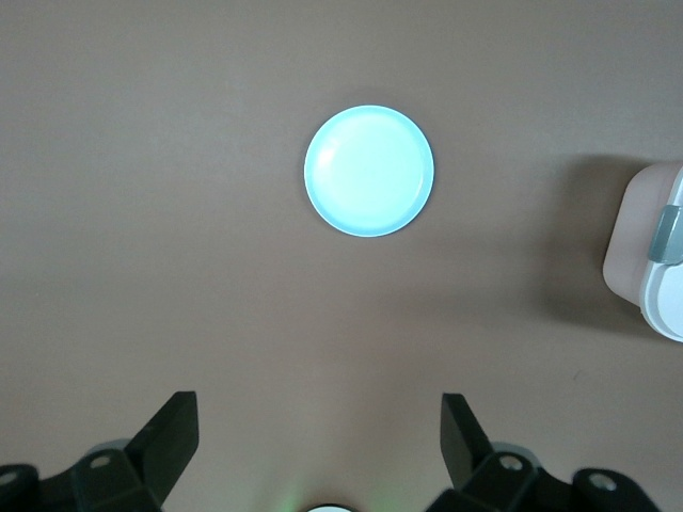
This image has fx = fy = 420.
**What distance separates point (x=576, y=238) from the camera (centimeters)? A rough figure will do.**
Approximately 61 centimeters

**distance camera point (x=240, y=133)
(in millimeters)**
Approximately 609 millimeters

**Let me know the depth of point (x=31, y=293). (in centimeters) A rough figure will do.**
Approximately 67 centimeters

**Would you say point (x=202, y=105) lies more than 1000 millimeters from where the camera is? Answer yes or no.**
No

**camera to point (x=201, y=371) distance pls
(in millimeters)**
Approximately 679 millimeters

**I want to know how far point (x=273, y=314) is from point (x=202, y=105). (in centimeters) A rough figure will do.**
Approximately 33 centimeters

